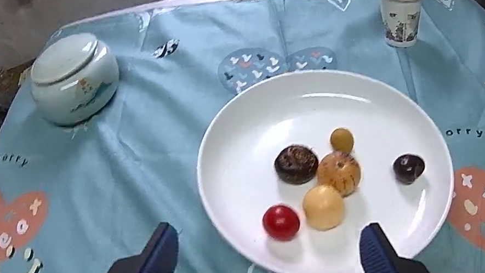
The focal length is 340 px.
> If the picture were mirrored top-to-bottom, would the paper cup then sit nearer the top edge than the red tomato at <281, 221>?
no
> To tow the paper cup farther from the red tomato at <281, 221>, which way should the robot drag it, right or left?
right
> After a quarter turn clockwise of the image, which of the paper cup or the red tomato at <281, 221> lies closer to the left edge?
the red tomato
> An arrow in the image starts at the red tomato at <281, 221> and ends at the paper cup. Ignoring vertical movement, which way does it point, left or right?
right
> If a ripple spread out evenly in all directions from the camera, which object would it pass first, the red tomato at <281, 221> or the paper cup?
the red tomato
